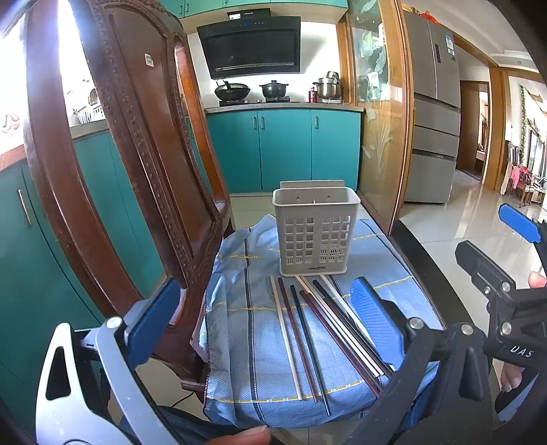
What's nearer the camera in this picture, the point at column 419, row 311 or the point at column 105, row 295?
point at column 105, row 295
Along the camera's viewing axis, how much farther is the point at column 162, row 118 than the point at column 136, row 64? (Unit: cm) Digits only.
7.5
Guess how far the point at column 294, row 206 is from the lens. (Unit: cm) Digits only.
31.9
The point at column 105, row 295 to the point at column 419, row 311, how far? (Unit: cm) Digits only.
42.9
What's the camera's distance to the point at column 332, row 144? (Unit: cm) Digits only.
153.4
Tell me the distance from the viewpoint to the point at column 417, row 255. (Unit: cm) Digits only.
101.1
